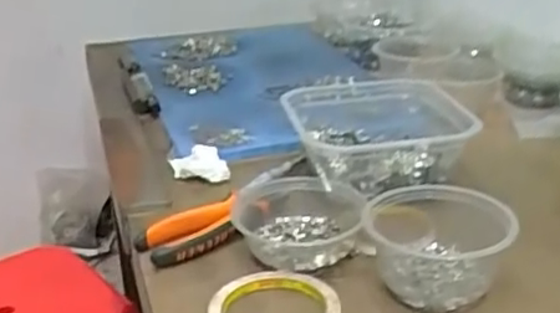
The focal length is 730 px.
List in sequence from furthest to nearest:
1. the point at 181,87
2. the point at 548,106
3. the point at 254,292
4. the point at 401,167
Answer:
the point at 181,87, the point at 548,106, the point at 401,167, the point at 254,292

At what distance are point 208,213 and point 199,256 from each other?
4.4cm

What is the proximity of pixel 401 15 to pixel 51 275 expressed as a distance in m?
0.642

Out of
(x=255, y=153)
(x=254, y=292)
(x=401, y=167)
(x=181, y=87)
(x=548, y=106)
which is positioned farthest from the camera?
(x=181, y=87)

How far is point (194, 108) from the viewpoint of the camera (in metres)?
0.958

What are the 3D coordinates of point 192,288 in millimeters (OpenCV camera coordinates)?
(-70, 106, 582)

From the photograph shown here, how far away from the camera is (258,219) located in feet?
2.168

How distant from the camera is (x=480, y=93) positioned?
89.3cm

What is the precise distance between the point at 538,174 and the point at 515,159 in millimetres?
50

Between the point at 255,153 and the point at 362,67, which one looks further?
the point at 362,67

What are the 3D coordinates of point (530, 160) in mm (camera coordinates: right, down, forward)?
(275, 5, 788)

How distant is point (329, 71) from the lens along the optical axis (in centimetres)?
106.9

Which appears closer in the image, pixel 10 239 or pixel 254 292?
pixel 254 292

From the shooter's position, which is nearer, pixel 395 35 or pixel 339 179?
pixel 339 179

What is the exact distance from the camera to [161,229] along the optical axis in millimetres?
646

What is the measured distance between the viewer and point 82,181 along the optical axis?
1.527 m

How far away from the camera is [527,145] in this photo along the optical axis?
82.3 cm

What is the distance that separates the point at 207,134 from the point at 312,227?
0.230 metres

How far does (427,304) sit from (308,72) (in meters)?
0.583

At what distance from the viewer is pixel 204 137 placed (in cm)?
82.8

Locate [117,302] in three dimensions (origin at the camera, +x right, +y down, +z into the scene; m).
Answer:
(-0.224, 0.202, 1.009)

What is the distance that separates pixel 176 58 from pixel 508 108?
50.4cm

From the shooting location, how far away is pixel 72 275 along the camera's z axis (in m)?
1.046
